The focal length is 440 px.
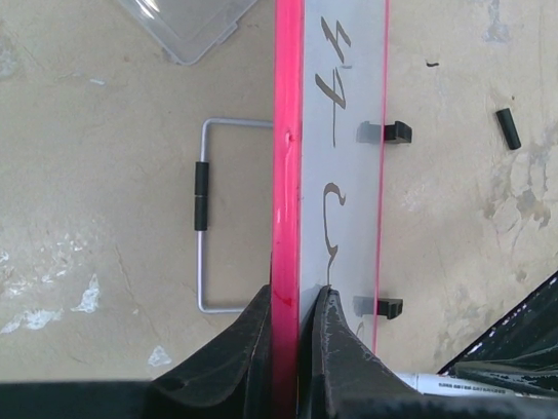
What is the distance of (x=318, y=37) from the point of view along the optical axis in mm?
125

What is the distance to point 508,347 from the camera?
0.425m

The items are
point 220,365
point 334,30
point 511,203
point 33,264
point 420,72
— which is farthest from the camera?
point 511,203

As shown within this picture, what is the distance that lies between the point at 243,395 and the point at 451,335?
1.293ft

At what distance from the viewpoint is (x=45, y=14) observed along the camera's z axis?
12.74 inches

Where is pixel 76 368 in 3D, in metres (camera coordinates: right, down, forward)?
(-0.152, 0.120, 0.343)

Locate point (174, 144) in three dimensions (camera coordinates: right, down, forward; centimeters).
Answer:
(-7.8, -4.9, 34.7)

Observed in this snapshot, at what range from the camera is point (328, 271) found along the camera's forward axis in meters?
0.149

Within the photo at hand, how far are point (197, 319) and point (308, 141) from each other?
0.903 feet

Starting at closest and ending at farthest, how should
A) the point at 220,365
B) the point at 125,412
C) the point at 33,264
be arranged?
the point at 125,412
the point at 220,365
the point at 33,264

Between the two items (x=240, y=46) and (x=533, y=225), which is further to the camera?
(x=533, y=225)

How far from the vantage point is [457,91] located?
398 mm

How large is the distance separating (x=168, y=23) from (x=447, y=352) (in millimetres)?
380

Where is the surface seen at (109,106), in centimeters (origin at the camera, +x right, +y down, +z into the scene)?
(-12.3, -7.5, 33.6)

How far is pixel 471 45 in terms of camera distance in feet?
1.306

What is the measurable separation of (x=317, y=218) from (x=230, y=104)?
0.807 ft

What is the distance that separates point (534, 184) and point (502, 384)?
0.300m

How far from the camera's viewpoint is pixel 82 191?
33.6 centimetres

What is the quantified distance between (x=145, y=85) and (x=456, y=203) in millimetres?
289

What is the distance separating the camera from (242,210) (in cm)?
36.1

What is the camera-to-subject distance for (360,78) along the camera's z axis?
22.2cm

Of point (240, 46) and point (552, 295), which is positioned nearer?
point (240, 46)
